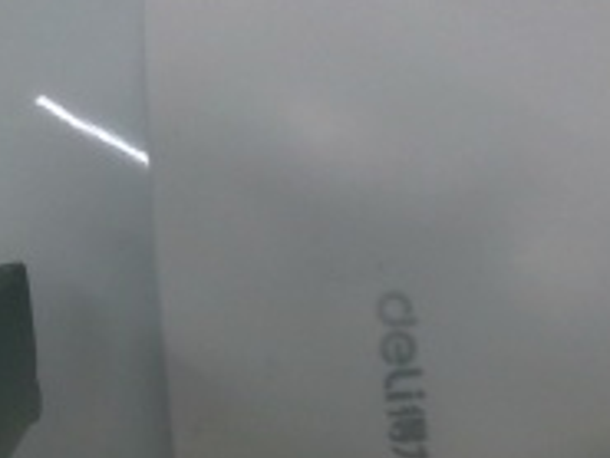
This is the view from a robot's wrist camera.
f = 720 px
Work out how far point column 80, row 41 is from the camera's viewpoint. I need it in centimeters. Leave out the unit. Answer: 12.2
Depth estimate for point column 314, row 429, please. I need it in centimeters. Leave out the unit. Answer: 10.8
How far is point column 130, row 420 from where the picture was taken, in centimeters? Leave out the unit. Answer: 12.0
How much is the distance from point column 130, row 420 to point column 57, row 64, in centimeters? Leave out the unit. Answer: 6.2
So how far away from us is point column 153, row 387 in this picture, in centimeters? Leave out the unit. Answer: 12.0
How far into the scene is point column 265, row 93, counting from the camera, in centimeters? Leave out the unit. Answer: 11.0
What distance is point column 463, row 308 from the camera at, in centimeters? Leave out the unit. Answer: 10.5
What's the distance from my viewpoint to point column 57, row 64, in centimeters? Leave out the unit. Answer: 12.3
